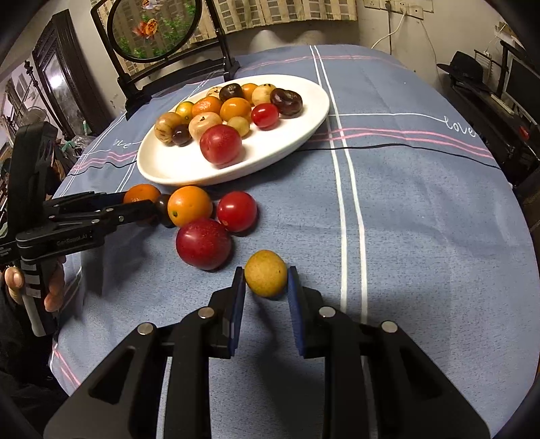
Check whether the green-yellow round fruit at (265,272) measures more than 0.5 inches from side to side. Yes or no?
yes
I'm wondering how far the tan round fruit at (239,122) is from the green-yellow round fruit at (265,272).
7.0 inches
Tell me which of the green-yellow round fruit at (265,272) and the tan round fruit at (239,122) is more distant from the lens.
the tan round fruit
